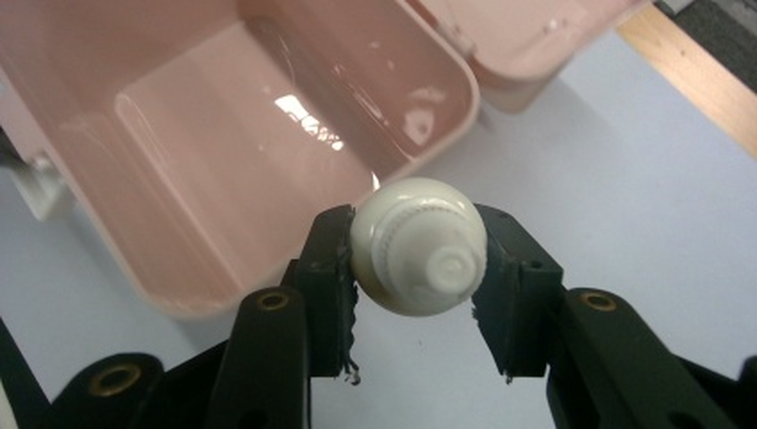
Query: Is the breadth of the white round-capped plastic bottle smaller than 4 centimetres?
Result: Yes
